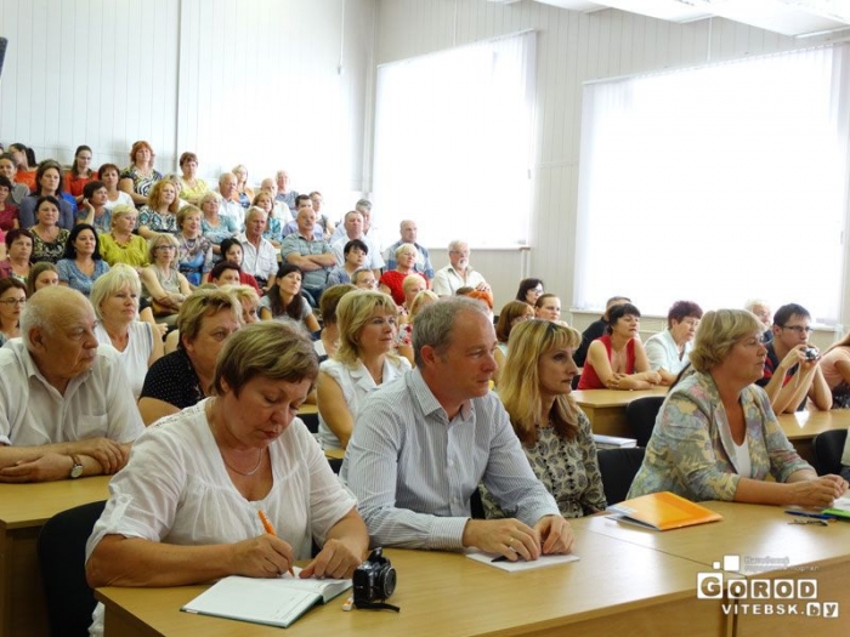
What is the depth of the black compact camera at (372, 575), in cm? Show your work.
Edge pixels: (376, 547), (376, 609)
Actual size ≈ 12.0 cm
Size in pixels = 609 − 547 = 62 px
Focal length ≈ 950 px
Distance from the camera = focal length × actual size / size in pixels = 950 × 12.0 / 62 = 183.9 cm
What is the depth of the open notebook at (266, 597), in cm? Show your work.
Edge pixels: (181, 609), (351, 580)
Actual size ≈ 33.0 cm
Size in pixels = √((351 − 181)² + (609 − 580)²) = 172 px
Distance from the camera = focal length × actual size / size in pixels = 950 × 33.0 / 172 = 182.3 cm
